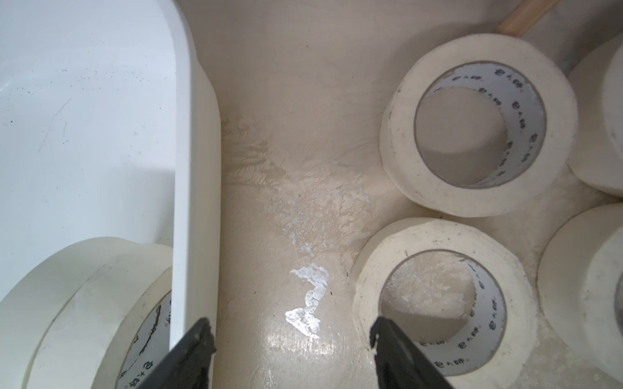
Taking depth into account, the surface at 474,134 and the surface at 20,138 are 453mm apart.
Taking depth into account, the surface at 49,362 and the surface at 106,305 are 35mm apart.
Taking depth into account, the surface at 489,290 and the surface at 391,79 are 169mm apart.
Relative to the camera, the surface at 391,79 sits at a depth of 218mm.
